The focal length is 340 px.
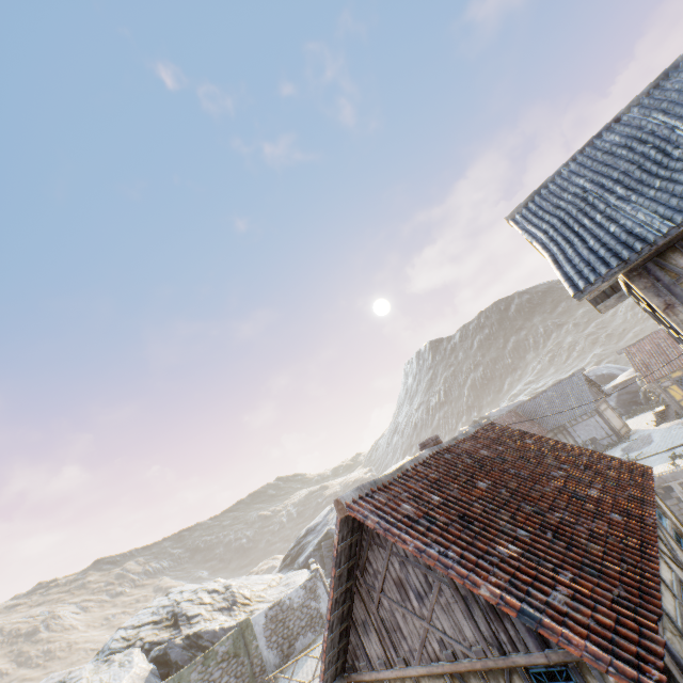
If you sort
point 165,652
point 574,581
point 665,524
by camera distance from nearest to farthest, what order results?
point 574,581, point 665,524, point 165,652

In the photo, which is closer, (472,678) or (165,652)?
(472,678)

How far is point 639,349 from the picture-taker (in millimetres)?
27047

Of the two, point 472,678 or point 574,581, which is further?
point 472,678

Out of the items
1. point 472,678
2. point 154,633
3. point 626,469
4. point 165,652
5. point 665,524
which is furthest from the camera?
point 154,633

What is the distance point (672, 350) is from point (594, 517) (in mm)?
26857

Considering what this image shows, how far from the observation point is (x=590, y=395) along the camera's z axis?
28.2 m

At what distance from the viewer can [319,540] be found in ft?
116

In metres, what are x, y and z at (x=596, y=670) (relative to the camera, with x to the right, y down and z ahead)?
(3.28, 4.25, 4.41)

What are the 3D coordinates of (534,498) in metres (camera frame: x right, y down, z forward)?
(3.90, 3.19, 6.91)

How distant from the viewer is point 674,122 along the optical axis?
20.5ft

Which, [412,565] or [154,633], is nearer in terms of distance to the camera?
[412,565]

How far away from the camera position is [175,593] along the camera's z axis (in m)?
29.9

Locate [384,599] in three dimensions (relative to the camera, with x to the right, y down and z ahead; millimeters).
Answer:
(796, 4746, 6289)

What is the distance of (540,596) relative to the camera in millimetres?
4418

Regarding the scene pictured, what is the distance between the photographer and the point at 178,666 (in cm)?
1927

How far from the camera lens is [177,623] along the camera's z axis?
24344 mm

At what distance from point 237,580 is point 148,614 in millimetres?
10397

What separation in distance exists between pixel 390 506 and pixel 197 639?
75.0 ft

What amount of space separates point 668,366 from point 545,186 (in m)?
25.5

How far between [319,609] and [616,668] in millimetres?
24351

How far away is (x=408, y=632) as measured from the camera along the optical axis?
236 inches

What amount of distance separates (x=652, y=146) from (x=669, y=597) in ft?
25.1
